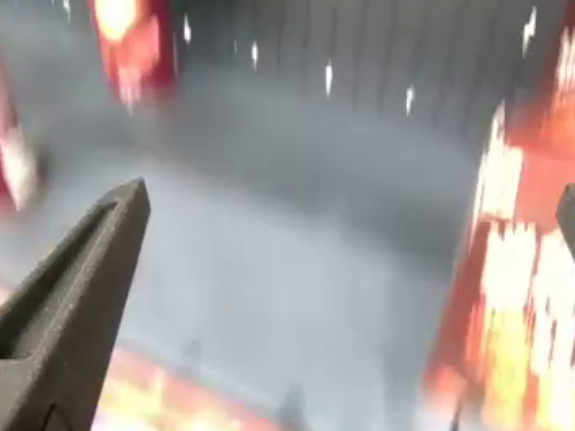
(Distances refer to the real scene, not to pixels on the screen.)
(1) What is the distance between the point at <191, 213> and the point at <214, 10>, measured point to point? Tell me briefly.
Solution: About 21.0 cm apart.
(2) Please identify which of the point at <551, 159> and the point at <205, 151> is nearest the camera. Tell me briefly.
Solution: The nearer one is the point at <551, 159>.
(3) From this vantage point, how far off is the point at <111, 157>? Tell me briefly.
Solution: That's 41.5 cm.
(4) How far is the point at <79, 0> from where the picture was taken? Tell me briefly.
Solution: That's 55.5 cm.
(5) Quick one: the point at <191, 213> or the point at <414, 382>, which is farther out from the camera? Tell me briefly.
Solution: The point at <191, 213>.
